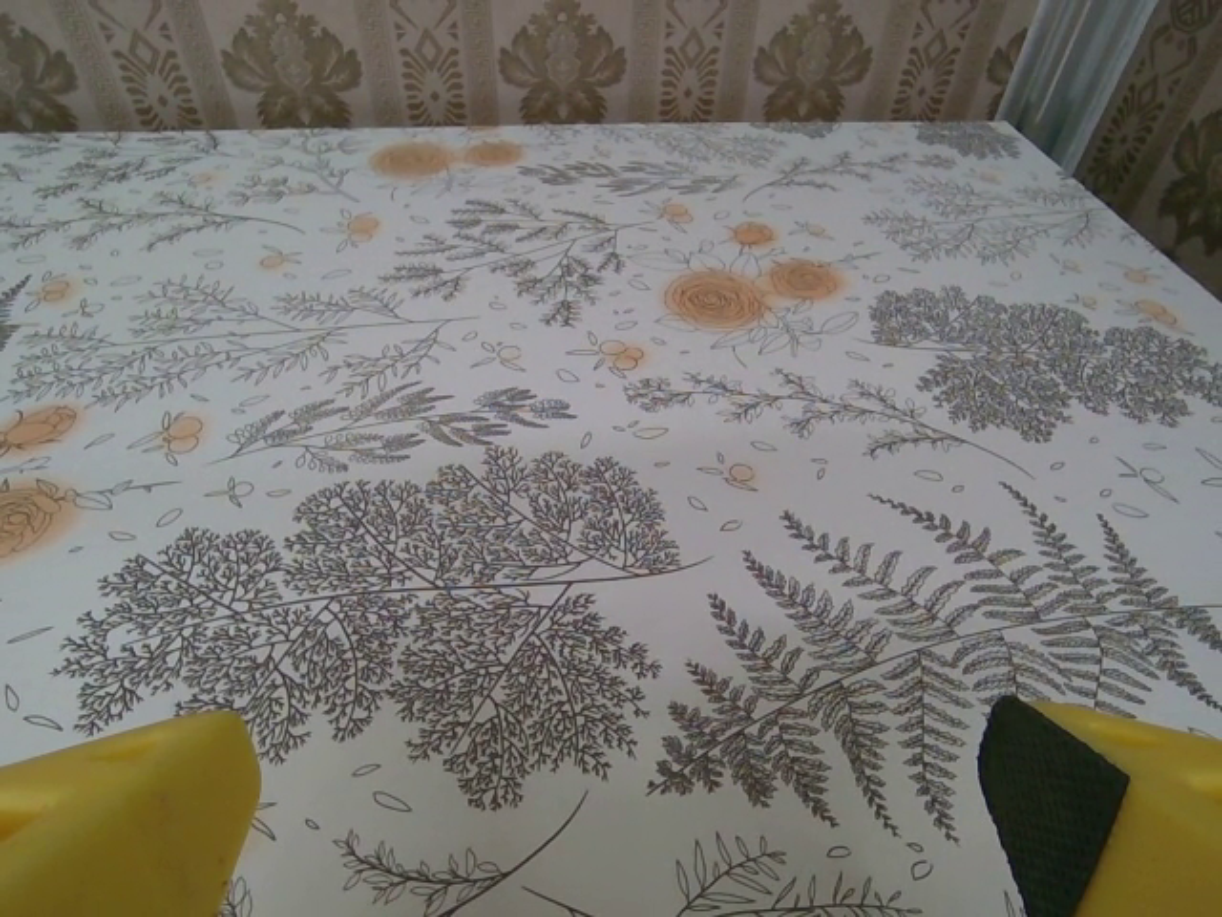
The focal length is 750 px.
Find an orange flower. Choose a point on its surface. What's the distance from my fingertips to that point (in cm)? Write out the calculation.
Where the fingertips would meet: pixel (626, 742), depth ≈ 9.3 cm
Orange flower: pixel (718, 300), depth ≈ 29.5 cm
Ahead = object depth - fingertip depth = 29.5 - 9.3 = 20.2 cm
Right of the fingertips ≈ 3.9 cm
Down from the fingertips ≈ -9.8 cm
Total distance = √(ahead² + right² + down²) = √(20.2² + 3.9² + (-9.8)²) = 22.8 cm
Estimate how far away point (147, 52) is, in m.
0.371
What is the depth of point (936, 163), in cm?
39.3
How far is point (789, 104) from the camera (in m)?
0.432
